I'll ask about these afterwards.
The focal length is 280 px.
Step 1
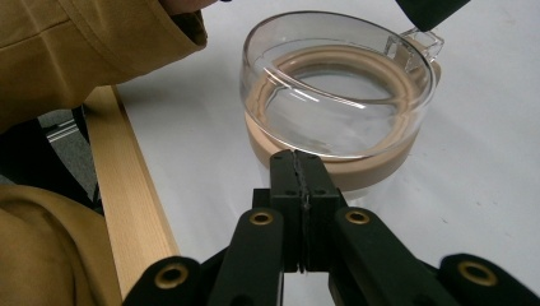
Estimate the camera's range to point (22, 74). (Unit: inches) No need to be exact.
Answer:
approx. 8 inches
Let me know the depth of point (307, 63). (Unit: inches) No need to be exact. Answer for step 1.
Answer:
approx. 6 inches
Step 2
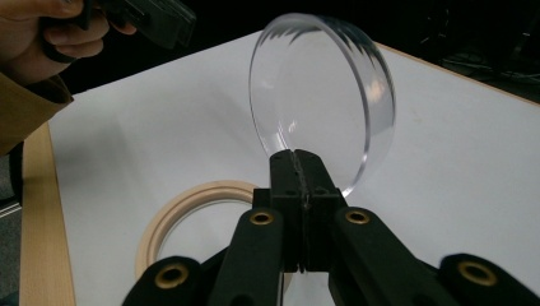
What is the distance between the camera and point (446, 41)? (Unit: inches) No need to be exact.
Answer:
approx. 65 inches
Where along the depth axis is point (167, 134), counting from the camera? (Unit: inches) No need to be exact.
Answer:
approx. 13 inches
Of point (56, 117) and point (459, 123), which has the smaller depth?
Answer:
point (459, 123)
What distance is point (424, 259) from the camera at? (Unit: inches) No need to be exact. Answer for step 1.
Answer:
approx. 7 inches
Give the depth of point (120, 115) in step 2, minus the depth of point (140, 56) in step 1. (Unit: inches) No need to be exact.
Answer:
7 inches
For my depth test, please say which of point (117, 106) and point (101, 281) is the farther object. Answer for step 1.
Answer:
point (117, 106)
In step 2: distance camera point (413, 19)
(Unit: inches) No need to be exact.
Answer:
approx. 58 inches
